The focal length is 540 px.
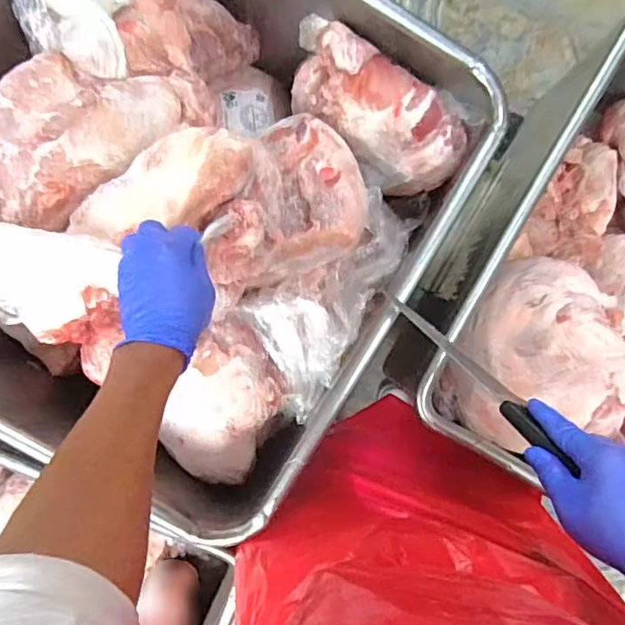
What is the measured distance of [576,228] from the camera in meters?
0.84

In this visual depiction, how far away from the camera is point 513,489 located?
0.64 m

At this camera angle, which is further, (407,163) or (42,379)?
(42,379)

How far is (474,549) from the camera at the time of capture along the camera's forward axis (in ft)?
1.58

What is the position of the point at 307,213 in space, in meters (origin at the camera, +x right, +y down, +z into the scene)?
(-0.005, -0.121, 0.696)

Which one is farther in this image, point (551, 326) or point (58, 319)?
point (551, 326)

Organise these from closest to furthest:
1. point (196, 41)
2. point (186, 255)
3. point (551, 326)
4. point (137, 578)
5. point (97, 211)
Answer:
point (137, 578) < point (186, 255) < point (97, 211) < point (551, 326) < point (196, 41)

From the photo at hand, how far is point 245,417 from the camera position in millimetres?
742

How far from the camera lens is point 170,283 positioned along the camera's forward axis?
48.7cm

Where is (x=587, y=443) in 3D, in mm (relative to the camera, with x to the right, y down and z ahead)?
(220, 105, 415)

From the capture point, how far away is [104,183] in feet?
2.10

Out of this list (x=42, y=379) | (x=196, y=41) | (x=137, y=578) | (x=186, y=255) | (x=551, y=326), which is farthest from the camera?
(x=42, y=379)

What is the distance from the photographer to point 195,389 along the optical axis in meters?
0.72

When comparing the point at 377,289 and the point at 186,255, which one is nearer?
the point at 186,255

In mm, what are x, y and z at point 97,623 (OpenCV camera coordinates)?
(-121, 176, 301)

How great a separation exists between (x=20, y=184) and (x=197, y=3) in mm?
365

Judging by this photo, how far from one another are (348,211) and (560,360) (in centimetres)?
33.3

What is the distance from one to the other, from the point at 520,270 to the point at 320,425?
1.167 feet

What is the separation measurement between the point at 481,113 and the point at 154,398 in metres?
0.51

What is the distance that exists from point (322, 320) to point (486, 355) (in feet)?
0.79

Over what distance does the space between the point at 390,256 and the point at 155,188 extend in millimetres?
353

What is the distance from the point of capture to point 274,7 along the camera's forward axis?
0.90 metres

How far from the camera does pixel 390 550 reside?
0.45 m
